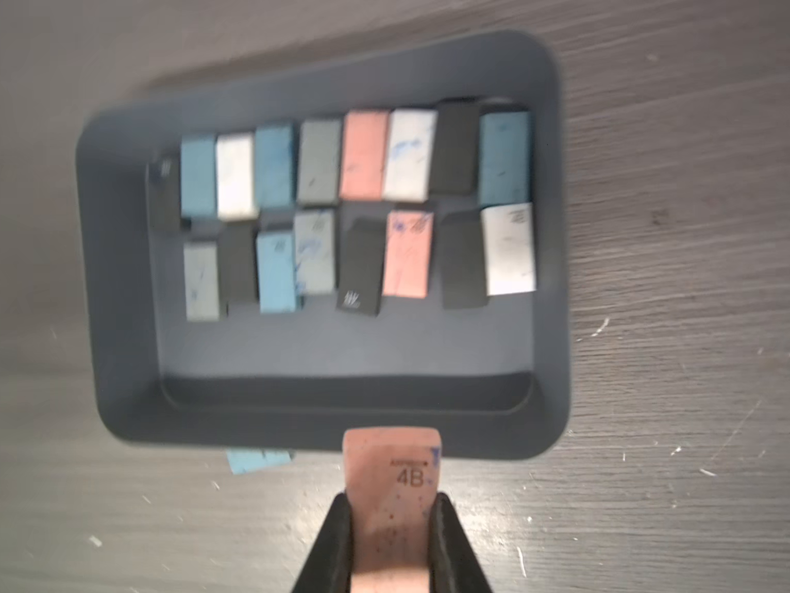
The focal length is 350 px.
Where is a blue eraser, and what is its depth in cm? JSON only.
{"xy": [503, 140], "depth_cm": 18.5}
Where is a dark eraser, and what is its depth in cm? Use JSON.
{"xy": [459, 235], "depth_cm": 19.2}
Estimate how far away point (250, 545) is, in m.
0.240
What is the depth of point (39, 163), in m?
0.258
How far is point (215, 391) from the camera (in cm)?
23.8
